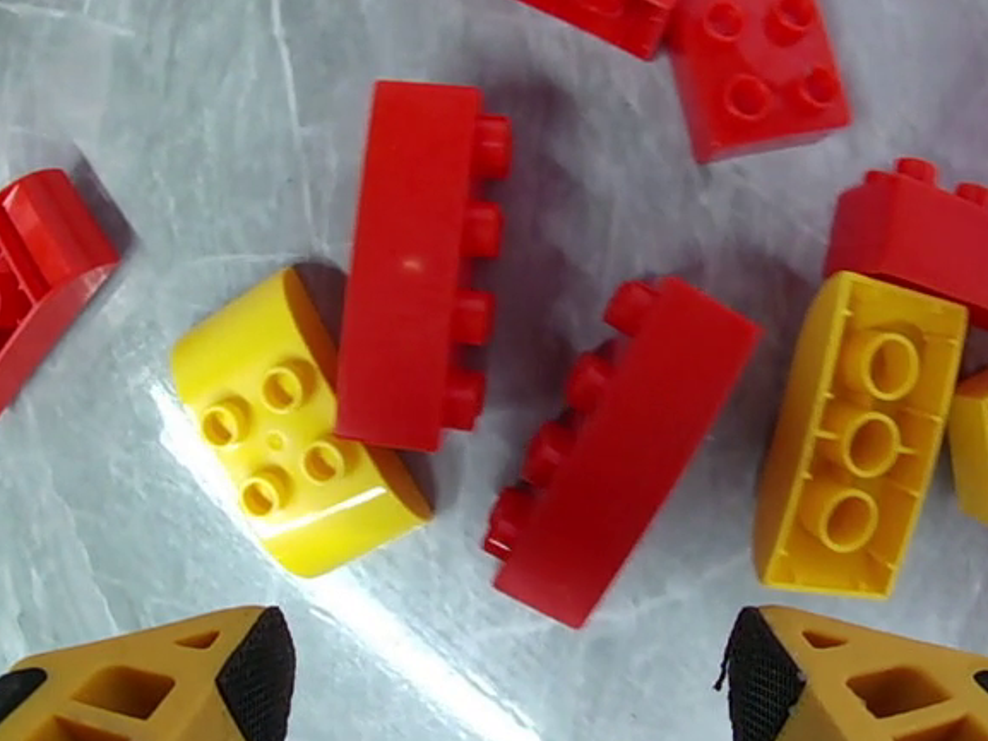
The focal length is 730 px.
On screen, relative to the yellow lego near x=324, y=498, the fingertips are lower.
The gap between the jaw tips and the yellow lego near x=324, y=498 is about 6 cm.
